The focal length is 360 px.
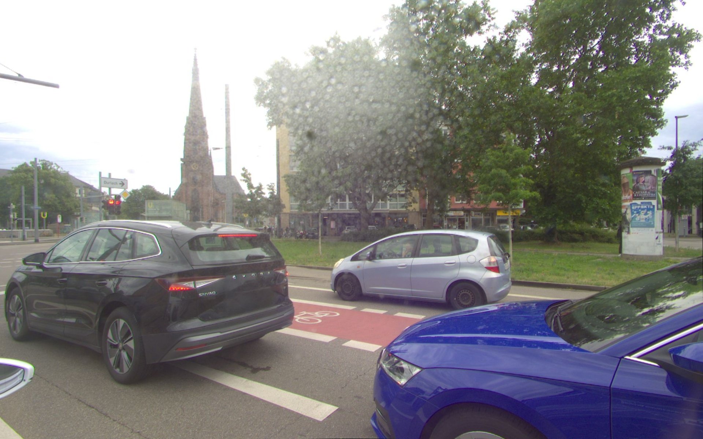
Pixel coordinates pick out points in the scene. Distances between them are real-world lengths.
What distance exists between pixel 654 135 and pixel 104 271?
29.5m

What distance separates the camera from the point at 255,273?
12.7 ft

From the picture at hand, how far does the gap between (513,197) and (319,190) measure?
950cm

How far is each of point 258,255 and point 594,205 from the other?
2393 centimetres

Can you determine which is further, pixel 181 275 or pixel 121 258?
pixel 121 258

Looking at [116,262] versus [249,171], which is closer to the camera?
[116,262]

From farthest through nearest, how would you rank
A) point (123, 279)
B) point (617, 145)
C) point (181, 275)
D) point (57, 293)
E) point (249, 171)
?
1. point (249, 171)
2. point (617, 145)
3. point (57, 293)
4. point (123, 279)
5. point (181, 275)

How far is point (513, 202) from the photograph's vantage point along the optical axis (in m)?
13.7

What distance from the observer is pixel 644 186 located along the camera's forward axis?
1483cm

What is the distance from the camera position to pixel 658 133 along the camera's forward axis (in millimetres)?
23084

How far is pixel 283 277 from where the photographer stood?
4.31 meters

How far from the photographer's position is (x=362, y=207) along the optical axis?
122ft

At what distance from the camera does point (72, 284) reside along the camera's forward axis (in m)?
4.05

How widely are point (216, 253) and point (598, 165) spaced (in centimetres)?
2850

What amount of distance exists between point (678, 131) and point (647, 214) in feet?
47.9

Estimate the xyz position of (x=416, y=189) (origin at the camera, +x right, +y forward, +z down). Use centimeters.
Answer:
(793, 4380, -430)

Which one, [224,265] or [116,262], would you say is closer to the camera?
[224,265]

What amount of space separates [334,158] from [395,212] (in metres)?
17.9

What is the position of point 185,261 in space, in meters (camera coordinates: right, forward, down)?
(-1.62, 3.49, 0.33)

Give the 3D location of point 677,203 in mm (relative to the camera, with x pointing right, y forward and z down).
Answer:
(17696, 19545, -1204)

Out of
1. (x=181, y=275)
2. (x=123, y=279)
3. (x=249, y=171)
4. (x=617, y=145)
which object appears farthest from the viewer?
(x=249, y=171)

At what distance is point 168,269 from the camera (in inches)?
131

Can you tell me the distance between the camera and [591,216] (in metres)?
22.5
